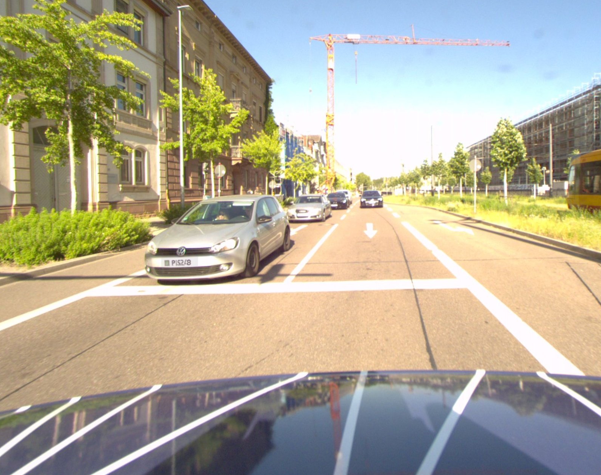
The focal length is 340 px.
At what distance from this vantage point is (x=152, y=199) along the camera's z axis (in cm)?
2120

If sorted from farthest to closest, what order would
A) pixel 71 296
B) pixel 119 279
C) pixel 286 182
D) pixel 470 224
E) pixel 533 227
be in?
pixel 286 182, pixel 470 224, pixel 533 227, pixel 119 279, pixel 71 296

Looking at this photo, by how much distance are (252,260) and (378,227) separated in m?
8.81

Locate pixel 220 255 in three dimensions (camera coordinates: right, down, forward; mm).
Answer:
(-1209, 254, 6037)

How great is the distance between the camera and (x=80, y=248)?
9.59 m

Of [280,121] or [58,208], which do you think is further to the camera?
[280,121]

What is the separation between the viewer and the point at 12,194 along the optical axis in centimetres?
1374

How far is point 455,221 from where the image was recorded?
579 inches

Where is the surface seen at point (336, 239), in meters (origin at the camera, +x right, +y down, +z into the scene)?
(1.29, 0.05, 11.46)

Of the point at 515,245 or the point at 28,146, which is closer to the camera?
the point at 515,245

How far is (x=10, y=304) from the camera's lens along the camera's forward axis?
6533mm

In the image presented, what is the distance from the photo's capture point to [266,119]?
134 ft

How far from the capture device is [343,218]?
19569 millimetres

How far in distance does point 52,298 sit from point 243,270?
314 centimetres

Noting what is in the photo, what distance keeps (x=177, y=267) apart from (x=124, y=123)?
15.0 meters

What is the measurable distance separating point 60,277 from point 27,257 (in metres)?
0.93

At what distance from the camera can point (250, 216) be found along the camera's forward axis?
7.87 m

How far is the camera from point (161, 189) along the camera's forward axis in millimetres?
21766

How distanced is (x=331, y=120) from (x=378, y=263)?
49334 mm

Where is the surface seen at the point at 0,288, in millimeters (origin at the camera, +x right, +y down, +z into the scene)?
(-5115, 820, 7357)

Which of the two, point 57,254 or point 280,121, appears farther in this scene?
point 280,121

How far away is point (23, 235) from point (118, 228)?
185 cm

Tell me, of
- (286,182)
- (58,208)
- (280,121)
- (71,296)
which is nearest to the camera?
(71,296)
